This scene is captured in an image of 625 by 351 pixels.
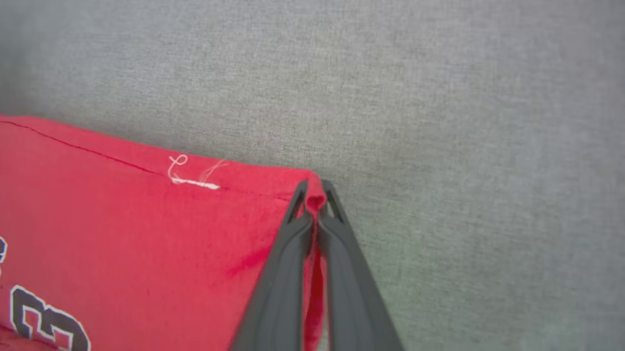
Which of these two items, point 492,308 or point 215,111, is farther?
point 215,111

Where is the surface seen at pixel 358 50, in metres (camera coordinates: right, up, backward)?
(0.030, 0.080, -0.155)

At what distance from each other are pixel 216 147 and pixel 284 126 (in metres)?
0.047

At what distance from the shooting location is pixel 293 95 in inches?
6.08

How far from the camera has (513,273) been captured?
0.403 ft

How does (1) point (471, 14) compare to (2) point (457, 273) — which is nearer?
(2) point (457, 273)

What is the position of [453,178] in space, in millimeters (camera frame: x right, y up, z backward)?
(80, -3, -133)

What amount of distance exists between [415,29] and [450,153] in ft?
0.279

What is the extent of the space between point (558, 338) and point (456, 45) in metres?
0.175

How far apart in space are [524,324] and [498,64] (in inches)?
5.83

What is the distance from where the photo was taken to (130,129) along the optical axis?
0.553 ft

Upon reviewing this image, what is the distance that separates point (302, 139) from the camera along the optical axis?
5.85 inches

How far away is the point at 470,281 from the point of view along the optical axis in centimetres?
12.5

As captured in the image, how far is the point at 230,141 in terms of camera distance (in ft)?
0.509

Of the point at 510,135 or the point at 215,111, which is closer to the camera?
the point at 510,135

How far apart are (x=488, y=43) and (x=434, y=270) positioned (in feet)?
0.466

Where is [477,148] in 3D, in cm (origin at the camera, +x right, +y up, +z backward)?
(9.4, 1.4, -13.5)

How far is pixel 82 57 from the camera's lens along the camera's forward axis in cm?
19.0

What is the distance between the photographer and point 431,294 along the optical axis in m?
0.127

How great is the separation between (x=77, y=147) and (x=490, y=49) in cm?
28.1

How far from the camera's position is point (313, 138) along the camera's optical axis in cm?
14.8
